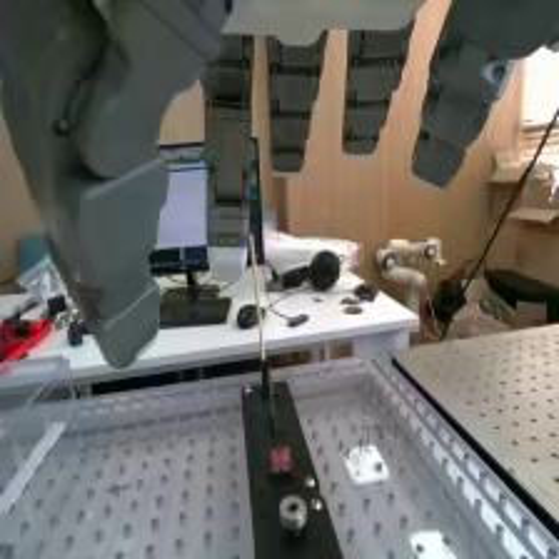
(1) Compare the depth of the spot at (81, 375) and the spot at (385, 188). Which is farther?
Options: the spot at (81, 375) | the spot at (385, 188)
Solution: the spot at (385, 188)
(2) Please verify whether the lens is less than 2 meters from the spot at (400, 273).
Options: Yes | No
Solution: No
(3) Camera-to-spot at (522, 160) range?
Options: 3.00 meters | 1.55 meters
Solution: 3.00 meters
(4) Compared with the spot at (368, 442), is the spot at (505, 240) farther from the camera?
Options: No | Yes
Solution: Yes
